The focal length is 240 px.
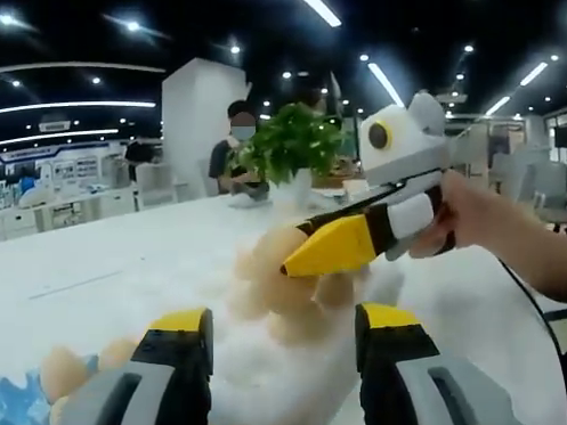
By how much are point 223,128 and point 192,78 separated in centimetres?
90.8

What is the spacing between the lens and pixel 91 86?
9.763 ft

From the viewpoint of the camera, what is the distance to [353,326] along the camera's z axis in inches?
6.52

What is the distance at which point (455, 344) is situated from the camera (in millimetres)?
147

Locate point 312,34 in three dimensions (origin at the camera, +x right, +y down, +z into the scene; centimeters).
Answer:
(44.0, -261.6, 285.9)

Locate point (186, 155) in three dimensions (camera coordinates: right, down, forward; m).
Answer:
(-1.418, -0.819, 3.266)

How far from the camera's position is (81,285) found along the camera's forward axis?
269 millimetres

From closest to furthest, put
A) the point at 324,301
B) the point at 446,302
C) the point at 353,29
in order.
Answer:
1. the point at 324,301
2. the point at 446,302
3. the point at 353,29

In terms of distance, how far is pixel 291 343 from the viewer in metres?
0.151

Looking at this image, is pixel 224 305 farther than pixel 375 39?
No

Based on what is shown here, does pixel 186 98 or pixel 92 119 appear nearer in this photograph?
pixel 186 98

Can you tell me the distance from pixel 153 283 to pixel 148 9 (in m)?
3.343

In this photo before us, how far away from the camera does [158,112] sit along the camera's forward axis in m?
4.452

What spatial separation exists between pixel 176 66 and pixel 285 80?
2.062 m

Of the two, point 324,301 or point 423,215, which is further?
point 324,301

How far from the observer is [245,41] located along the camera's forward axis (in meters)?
2.939

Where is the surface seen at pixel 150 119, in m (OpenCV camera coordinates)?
(-3.042, -2.083, 4.601)

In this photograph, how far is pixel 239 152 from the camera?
32.14 inches

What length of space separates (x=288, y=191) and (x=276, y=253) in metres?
0.643

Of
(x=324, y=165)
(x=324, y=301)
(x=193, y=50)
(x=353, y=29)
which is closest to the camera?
(x=324, y=301)

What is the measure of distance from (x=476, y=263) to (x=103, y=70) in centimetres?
475.4

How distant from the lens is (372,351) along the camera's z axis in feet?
0.239

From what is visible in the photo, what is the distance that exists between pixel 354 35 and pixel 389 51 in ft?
2.663
